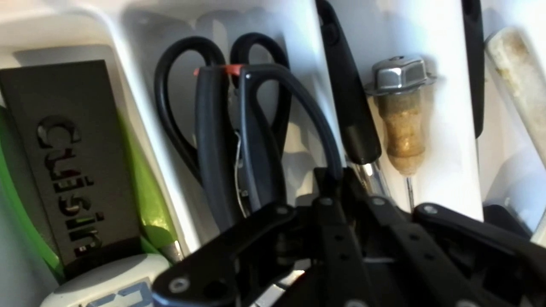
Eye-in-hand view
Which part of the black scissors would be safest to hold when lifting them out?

Handles

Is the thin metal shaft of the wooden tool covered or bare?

Bare

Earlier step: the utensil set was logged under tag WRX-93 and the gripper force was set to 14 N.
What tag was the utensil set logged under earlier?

The utensil set was logged under tag WRX-93.

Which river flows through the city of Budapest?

The Danube flows through Budapest.

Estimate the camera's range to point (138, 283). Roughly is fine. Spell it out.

Seven inches.

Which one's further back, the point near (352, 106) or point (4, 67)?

The point near (352, 106).

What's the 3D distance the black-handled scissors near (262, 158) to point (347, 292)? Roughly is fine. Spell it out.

Three inches.

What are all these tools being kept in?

A white organizer with compartments

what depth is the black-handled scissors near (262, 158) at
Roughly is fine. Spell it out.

Six inches.

